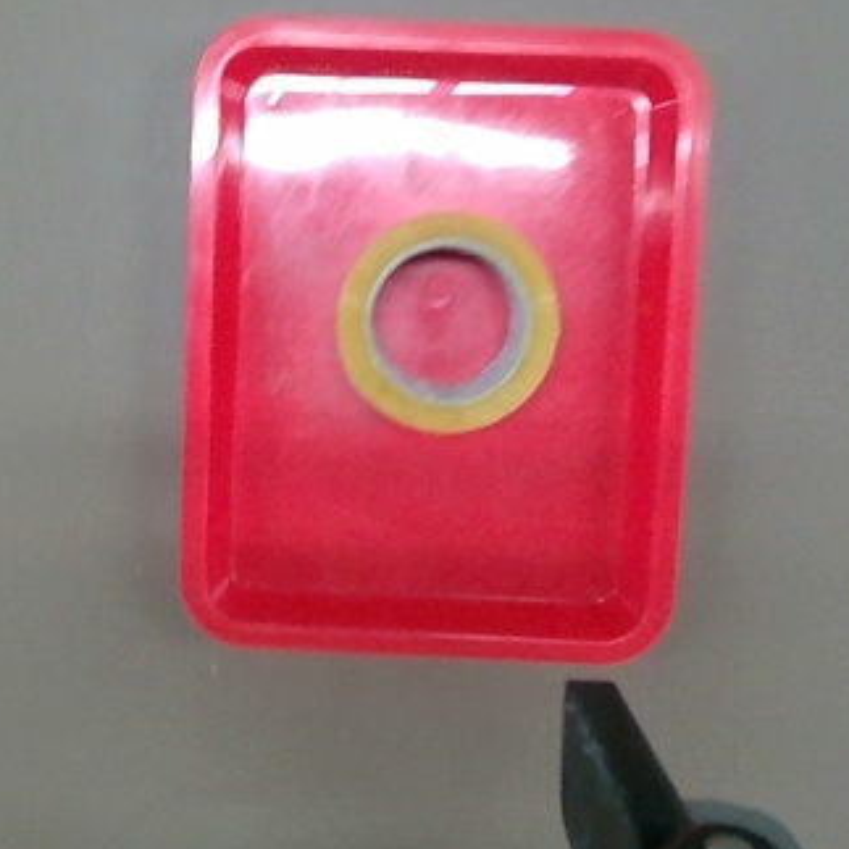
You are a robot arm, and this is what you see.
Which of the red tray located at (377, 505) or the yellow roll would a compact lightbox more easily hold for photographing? The yellow roll.
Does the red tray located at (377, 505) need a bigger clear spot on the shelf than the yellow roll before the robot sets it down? Yes.
